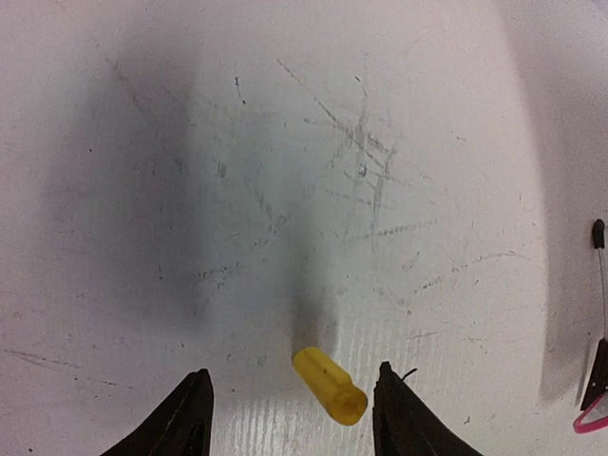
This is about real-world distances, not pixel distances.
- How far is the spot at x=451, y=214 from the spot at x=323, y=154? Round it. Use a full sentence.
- In the real scene, the spot at x=451, y=214 and the spot at x=323, y=154 are separated by 3 in, point to point.
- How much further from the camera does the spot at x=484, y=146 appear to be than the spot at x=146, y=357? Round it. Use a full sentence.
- Taking the spot at x=146, y=357 as the reference, the spot at x=484, y=146 is farther away by 2 in.
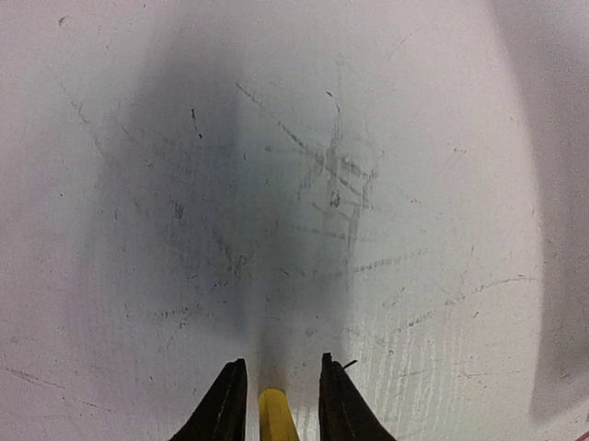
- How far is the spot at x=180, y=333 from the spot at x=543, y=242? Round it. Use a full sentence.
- In the real scene, the spot at x=180, y=333 and the spot at x=543, y=242 are separated by 7 in, point to point.
